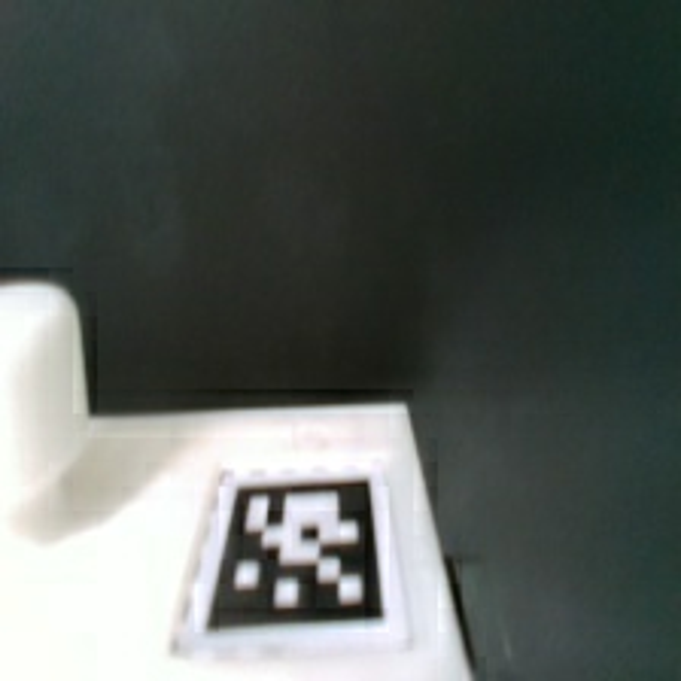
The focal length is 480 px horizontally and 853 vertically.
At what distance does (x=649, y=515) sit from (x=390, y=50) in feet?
0.281

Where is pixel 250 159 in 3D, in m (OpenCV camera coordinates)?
(-0.019, -0.020, 0.097)

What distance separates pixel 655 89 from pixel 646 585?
0.215 ft

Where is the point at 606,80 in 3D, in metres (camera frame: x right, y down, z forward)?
(0.053, -0.029, 0.097)

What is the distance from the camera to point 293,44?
94mm

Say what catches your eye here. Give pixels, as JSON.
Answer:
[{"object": "rounded white knob", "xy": [31, 427]}]

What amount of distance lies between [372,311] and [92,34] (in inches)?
2.47

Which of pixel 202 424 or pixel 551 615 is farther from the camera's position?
pixel 551 615

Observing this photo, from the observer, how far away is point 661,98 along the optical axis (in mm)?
98

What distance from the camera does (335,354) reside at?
104 mm

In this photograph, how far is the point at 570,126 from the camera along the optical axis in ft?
0.323

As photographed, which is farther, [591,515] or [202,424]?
[591,515]

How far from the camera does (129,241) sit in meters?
0.099

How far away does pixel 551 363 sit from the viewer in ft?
0.349

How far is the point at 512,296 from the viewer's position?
10.4 cm

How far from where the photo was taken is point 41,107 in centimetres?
9.4

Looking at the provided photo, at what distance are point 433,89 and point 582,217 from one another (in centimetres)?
3.5

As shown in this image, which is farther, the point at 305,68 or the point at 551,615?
the point at 551,615
